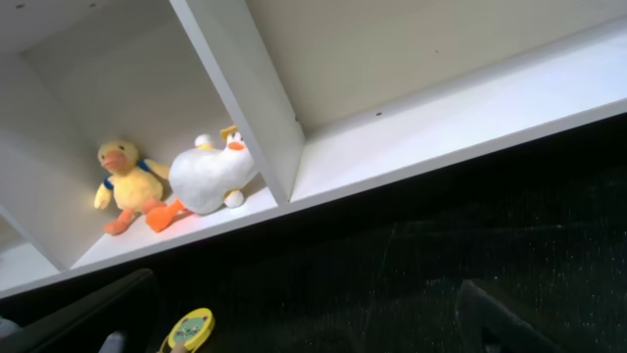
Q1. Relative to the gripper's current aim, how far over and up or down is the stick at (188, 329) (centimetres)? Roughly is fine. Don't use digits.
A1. thirteen centimetres left; twenty-three centimetres down

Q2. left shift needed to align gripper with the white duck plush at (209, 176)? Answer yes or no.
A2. yes

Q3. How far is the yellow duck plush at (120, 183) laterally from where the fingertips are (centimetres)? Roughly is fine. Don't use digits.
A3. twenty-eight centimetres left

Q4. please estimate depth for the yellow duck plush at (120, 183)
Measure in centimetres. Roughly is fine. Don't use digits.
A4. forty-six centimetres

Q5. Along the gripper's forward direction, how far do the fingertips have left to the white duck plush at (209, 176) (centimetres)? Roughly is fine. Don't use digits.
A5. twenty-four centimetres

